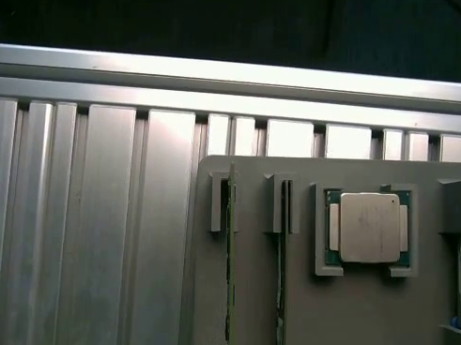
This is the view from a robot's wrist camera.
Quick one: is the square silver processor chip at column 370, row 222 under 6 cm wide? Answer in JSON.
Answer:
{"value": true}
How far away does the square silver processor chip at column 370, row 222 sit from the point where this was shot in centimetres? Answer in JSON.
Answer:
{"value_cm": 22.4}
